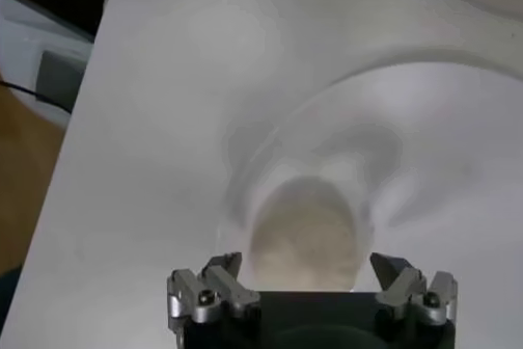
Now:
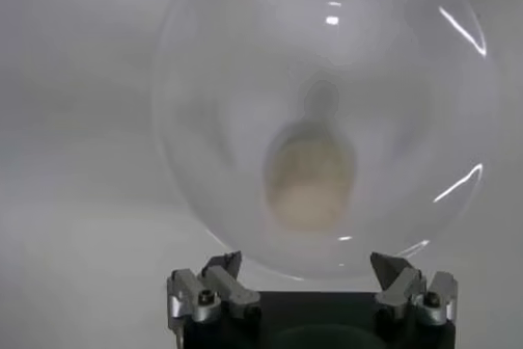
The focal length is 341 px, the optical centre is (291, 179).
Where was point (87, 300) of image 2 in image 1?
out of view
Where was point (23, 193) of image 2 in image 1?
[67, 325]
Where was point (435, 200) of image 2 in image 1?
out of view
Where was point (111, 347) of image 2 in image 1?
out of view
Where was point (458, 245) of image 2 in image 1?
out of view
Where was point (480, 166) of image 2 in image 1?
out of view
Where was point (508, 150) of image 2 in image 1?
out of view
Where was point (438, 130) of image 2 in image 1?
out of view
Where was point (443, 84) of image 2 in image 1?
out of view
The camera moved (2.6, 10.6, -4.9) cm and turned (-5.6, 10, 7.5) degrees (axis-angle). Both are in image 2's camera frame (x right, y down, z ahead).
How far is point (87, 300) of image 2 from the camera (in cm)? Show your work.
Same point in image 1: out of view, so can't triangulate
Estimated depth ≈ 31.2 cm
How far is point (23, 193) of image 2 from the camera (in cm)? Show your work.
Same point in image 1: (67, 325)
Lens distortion: small
Corrected for the turn = (67, 325) rotated by (5.6, -10, -7.5) degrees = (5, 338)
Parallax in y = 338 − 193 = 145 px
Pixels from centre = 338 − 179 = 159 px
Depth = (focal length × move down − pixels from centre × move ahead) ÷ parallax = (341 × 10.6 − 159 × (-4.9)) ÷ 145 = (3614.6 − (-779.1)) ÷ 145 = 4393.7 ÷ 145 = 30.3 cm
